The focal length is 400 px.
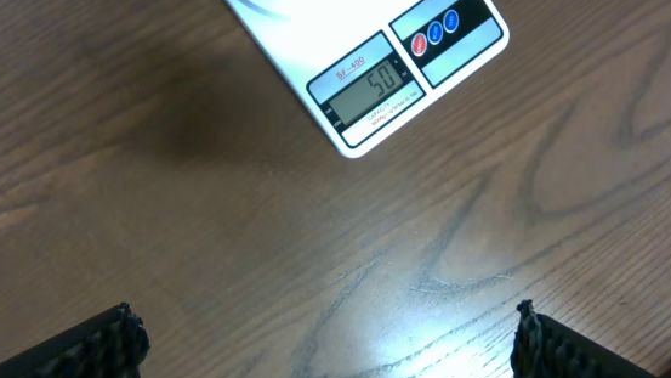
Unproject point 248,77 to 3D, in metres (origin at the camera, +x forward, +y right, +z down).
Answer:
(0.290, -0.064, -0.082)

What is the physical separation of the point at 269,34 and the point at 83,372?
0.24m

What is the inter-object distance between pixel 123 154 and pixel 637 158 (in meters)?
0.38

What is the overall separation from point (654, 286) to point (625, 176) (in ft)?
0.28

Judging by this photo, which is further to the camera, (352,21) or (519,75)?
(519,75)

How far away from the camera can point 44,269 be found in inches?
10.80

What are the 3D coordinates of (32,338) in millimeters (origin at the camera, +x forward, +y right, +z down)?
(271, -214, 105)

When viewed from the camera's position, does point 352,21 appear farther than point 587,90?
No

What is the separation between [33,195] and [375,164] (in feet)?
0.81

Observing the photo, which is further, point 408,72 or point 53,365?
point 408,72

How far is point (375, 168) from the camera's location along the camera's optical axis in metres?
0.29

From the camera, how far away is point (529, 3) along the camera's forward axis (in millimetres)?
304

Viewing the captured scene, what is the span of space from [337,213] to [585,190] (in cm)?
18.8

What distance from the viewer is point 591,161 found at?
29.8cm

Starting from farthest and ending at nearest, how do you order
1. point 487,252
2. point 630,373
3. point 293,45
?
point 487,252, point 293,45, point 630,373

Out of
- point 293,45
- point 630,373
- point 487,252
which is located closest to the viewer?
point 630,373

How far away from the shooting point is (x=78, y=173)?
0.28 m

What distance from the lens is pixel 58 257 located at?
0.28m

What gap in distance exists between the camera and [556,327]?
8.1 centimetres

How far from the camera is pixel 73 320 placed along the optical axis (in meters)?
0.27

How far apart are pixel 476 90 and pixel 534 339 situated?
0.24 m

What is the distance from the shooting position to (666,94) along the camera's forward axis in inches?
11.99

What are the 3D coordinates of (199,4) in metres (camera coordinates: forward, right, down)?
(0.292, -0.101, -0.136)
